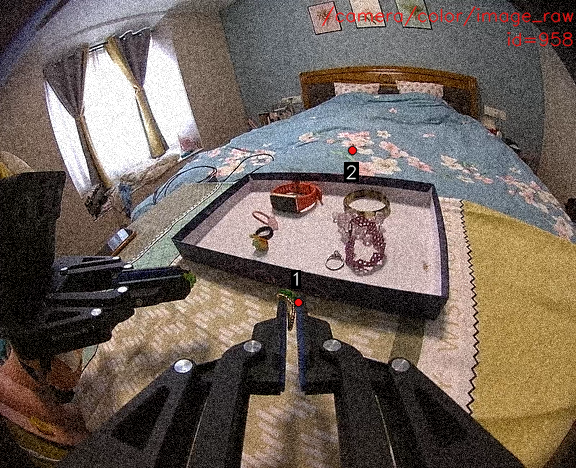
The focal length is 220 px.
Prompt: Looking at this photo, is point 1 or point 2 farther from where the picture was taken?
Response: Point 2

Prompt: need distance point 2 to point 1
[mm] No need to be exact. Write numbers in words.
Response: Five hundred seventy-five millimetres

